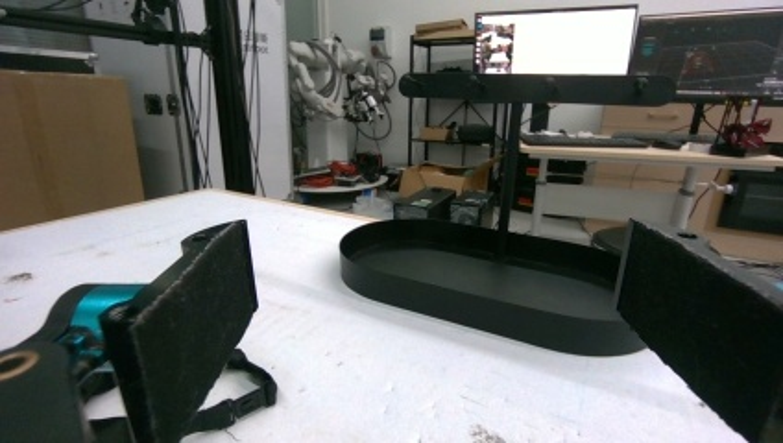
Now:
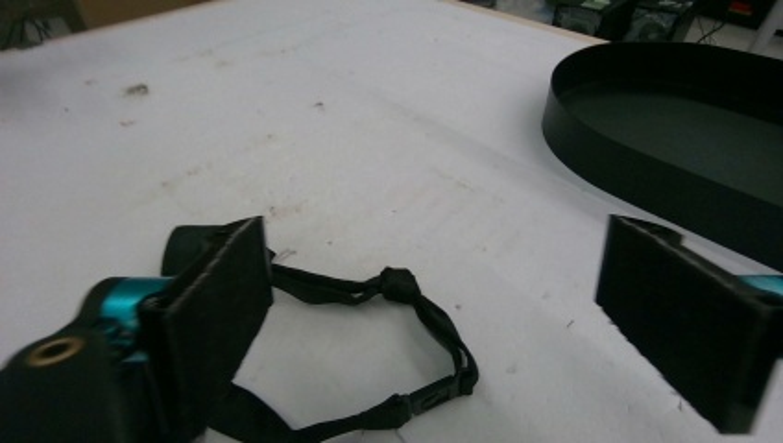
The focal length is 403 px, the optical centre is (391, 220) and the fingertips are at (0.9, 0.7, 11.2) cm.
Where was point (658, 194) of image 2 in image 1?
[398, 295]
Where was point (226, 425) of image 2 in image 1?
out of view
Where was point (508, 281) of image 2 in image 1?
[306, 350]
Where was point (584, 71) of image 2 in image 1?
[368, 238]
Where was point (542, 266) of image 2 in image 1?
[328, 340]
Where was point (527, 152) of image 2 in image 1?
[329, 286]
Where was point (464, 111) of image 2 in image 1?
[291, 268]
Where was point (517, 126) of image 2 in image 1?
[327, 273]
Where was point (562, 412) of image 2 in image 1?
[328, 403]
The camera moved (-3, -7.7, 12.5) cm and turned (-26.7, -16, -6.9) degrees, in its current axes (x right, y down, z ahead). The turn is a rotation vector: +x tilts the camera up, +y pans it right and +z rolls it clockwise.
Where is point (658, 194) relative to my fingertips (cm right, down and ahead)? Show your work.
Same point in image 1: (398, 295)
Lens distortion: small
Corrected for the turn = (398, 295) rotated by (26.7, 16, 6.9) degrees = (520, 109)
Shift in x = 520 - 658 = -138 px
Pixels from centre = 520 - 391 = 129 px
Depth = (focal length * move right - pixels from centre * move ahead) / shift = (403 * (-3) - 129 * 12.5) / (-138) = (-1209 - 1612.5) / (-138) = -2821.5 / (-138) = 20.4 cm
Right of the camera ~ 13.7 cm
Down from the camera ~ -1.3 cm
Offset = (right, down, depth) - fingertips = (13.7, -1.3, 20.4) - (0.9, 0.7, 11.2) = (12.8, -2.0, 9.2) cm
Between the fingers? no
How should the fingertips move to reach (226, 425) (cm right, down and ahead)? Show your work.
Same point in image 1: out of view, so can't triangulate
Estimated depth ~ 12.1 cm
Right of the camera = (x - centre x) * depth / focal length = (226 - 391) * 12.1 / 403 = -5.0 cm
Down from the camera = (y - centre y) * depth / focal length = (425 - 220) * 12.1 / 403 = 6.2 cm
Offset = (right, down, depth) - fingertips = (-5.0, 6.2, 12.1) - (0.9, 0.7, 11.2) = (-5.9, 5.5, 0.9) cm
Between the fingers? no
